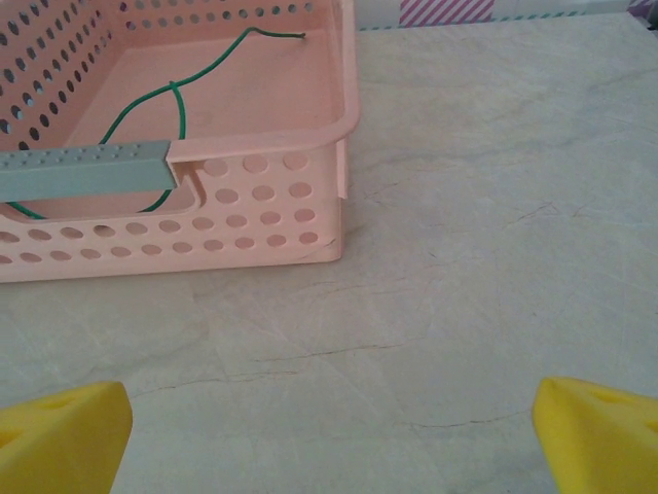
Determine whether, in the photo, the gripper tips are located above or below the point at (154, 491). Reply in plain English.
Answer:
In the photo, the gripper tips are above the point at (154, 491).
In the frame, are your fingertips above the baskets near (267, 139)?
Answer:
No.
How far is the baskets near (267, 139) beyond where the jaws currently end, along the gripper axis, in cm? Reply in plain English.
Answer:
To be level with the baskets near (267, 139), the gripper must still advance 6.6 centimeters.
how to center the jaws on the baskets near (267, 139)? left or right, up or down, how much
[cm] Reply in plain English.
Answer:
The alignment correction needed for the baskets near (267, 139) in the tool frame is 2.0 centimeters left and 4.6 centimeters up.
